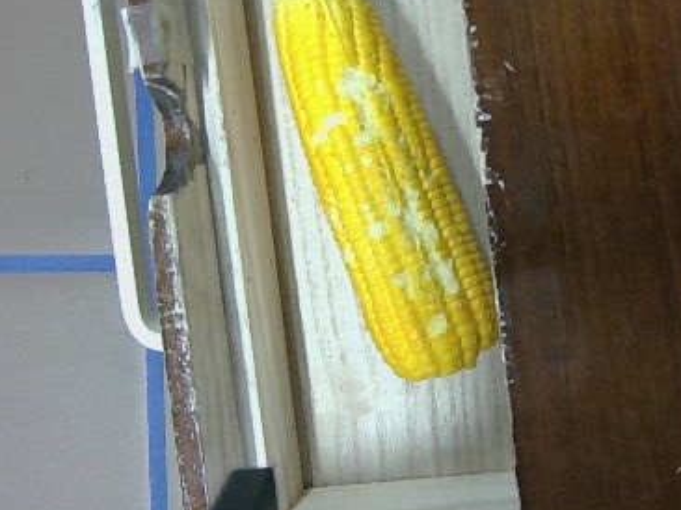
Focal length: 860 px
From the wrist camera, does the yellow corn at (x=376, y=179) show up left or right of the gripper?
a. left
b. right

a. left

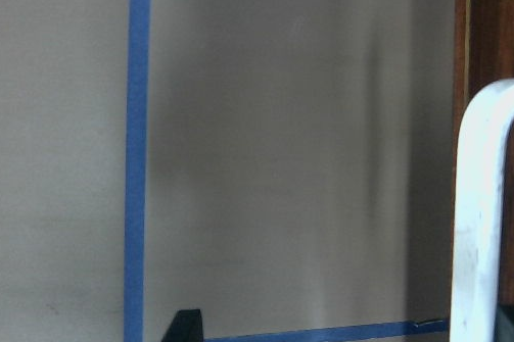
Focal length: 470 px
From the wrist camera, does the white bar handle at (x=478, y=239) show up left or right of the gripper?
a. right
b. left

a. right

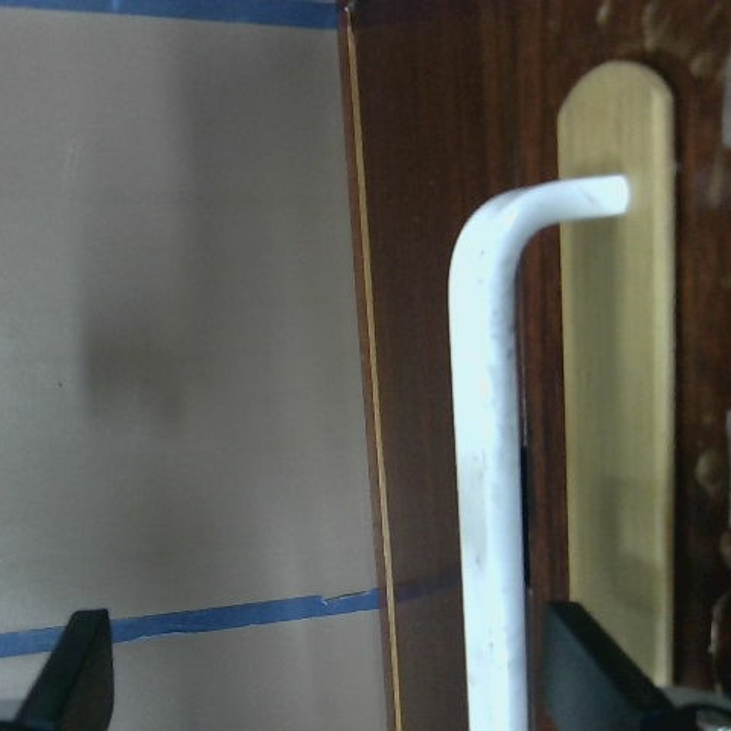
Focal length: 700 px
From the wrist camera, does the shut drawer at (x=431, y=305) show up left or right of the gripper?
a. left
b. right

b. right

